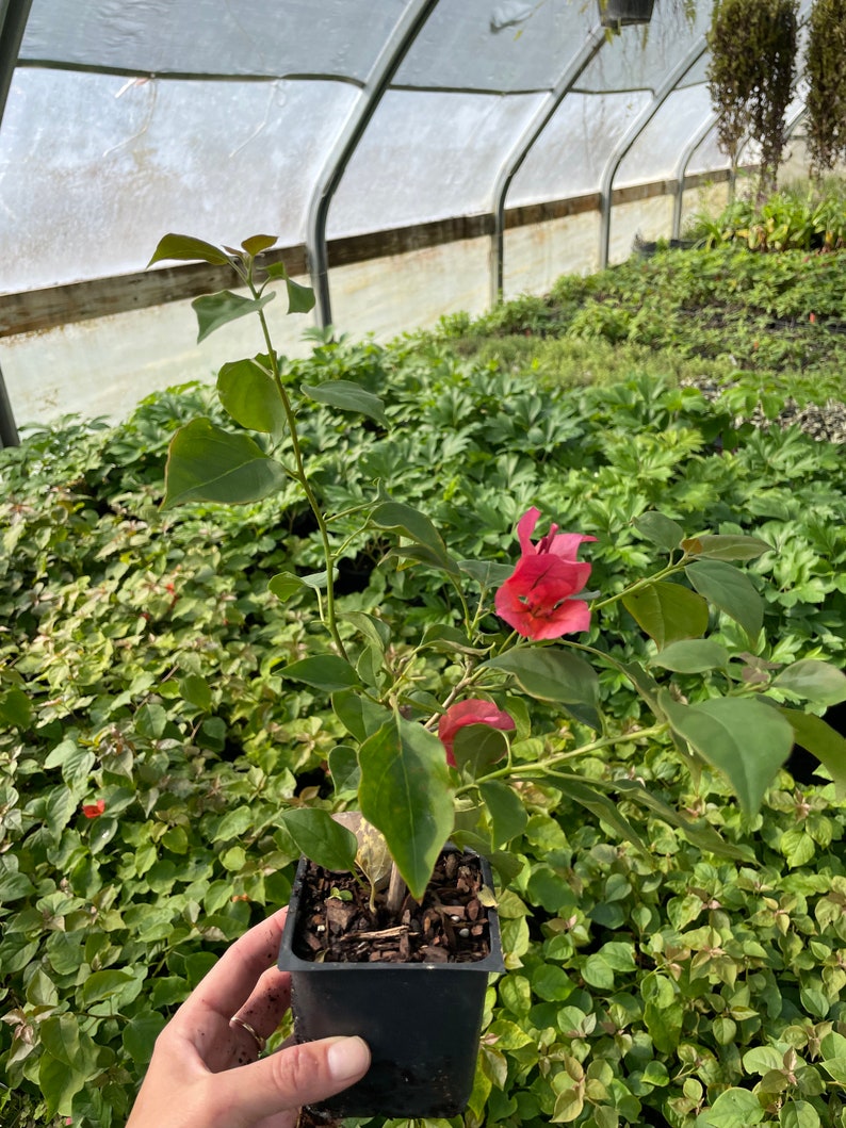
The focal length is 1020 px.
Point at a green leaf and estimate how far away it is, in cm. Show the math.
Position in the image: (406, 796)
Edges: (395, 714), (422, 895)
Size in pixels = sqrt((422 - 395)**2 + (895 - 714)**2) = 183 px
Actual size ~ 6.1 cm
Distance = focal length * actual size / size in pixels = 1020 * 6.1 / 183 = 34.0 cm
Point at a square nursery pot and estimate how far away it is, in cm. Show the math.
Position in the image: (396, 1019)
Edges: (283, 943), (473, 1074)
Size in pixels = sqrt((473 - 283)**2 + (1074 - 943)**2) = 231 px
Actual size ~ 10.0 cm
Distance = focal length * actual size / size in pixels = 1020 * 10.0 / 231 = 44.2 cm
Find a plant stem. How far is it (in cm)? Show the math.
Position in the image: (307, 484)
Edges: (249, 281), (344, 656)
Size in pixels = sqrt((344 - 249)**2 + (656 - 281)**2) = 387 px
Actual size ~ 15.6 cm
Distance = focal length * actual size / size in pixels = 1020 * 15.6 / 387 = 41.1 cm
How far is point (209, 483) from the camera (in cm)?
37.4
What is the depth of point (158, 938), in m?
0.650
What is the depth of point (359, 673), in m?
0.423
